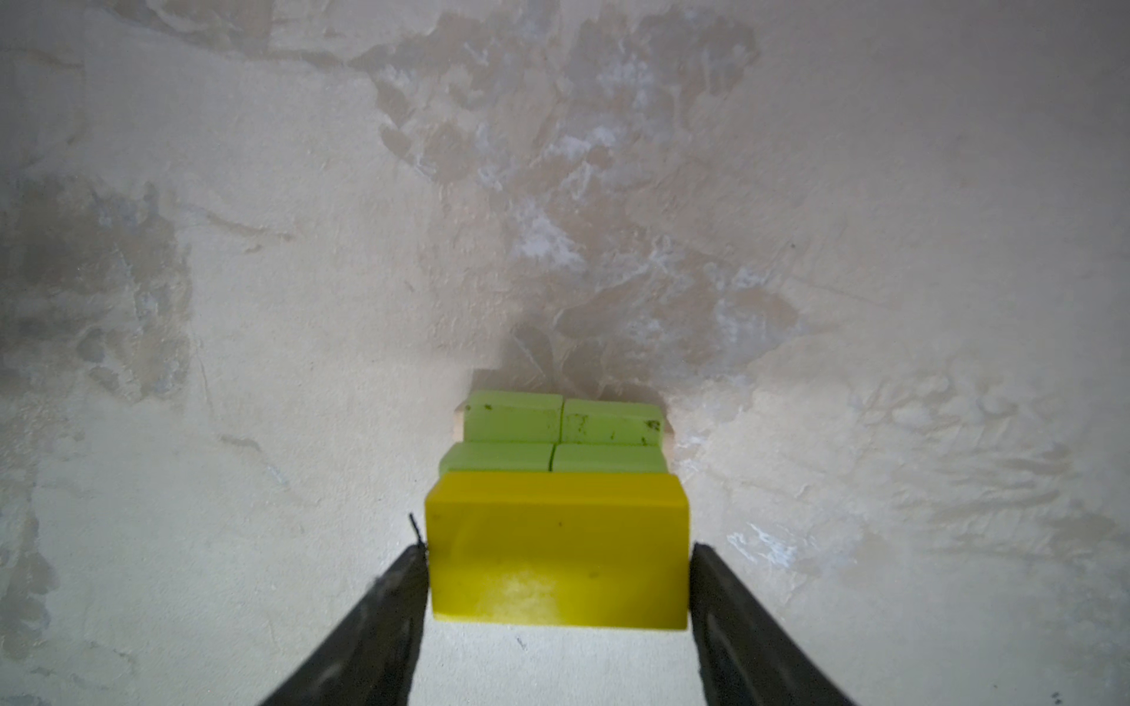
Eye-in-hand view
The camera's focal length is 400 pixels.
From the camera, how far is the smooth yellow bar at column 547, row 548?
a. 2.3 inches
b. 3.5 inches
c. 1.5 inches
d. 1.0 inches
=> b.
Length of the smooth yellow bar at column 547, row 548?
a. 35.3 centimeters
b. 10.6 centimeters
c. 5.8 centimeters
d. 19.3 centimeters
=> c.
